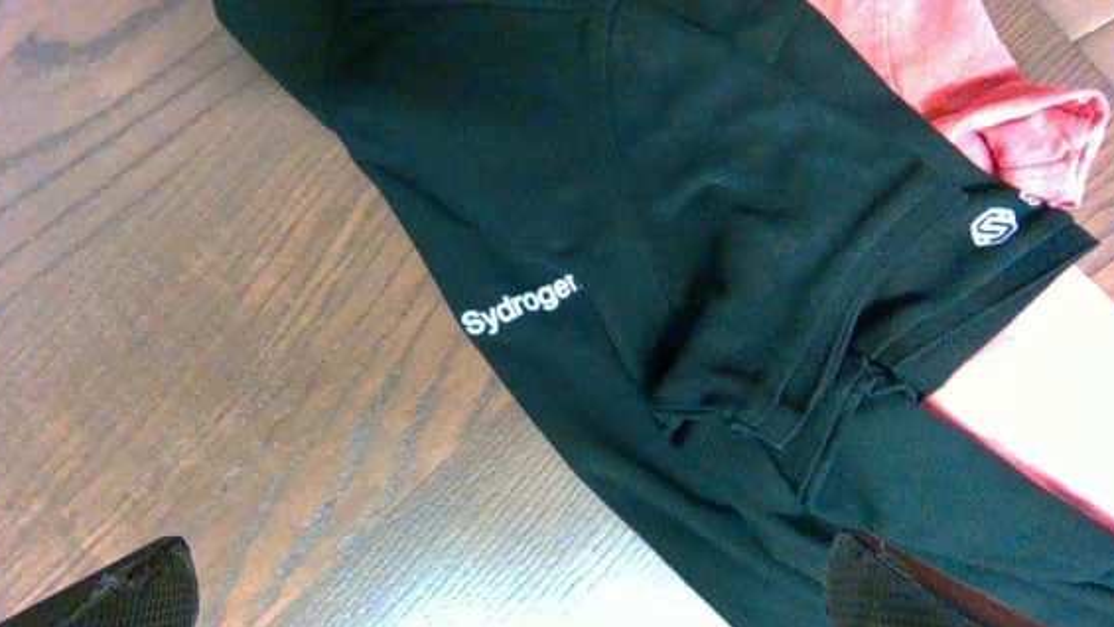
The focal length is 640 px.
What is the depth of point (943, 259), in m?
0.29
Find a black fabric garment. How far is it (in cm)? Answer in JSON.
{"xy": [728, 257], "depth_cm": 29.2}
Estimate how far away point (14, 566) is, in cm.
30.6
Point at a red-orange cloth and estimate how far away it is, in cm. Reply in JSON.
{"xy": [1026, 127], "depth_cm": 28.8}
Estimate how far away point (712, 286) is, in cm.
29.2
